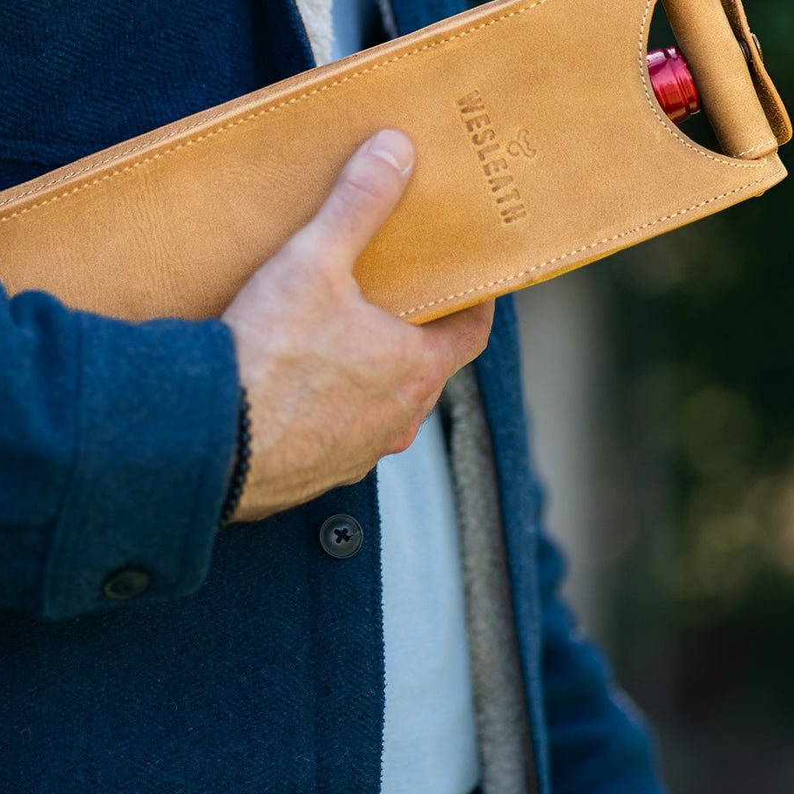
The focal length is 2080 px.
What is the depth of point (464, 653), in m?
0.92
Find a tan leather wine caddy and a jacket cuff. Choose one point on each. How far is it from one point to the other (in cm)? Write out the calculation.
Tan leather wine caddy: pixel (471, 192), depth: about 76.8 cm
Jacket cuff: pixel (144, 464), depth: about 68.5 cm
Gap across the image: about 15.0 cm
Depth gap = 76.8 - 68.5 = 8.3 cm
Straight-line distance = sqrt(gap across the image^2 + depth gap^2) = sqrt(15.0^2 + 8.3^2) = 17.1 cm
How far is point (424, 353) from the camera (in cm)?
75.2
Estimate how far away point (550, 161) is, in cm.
77.2
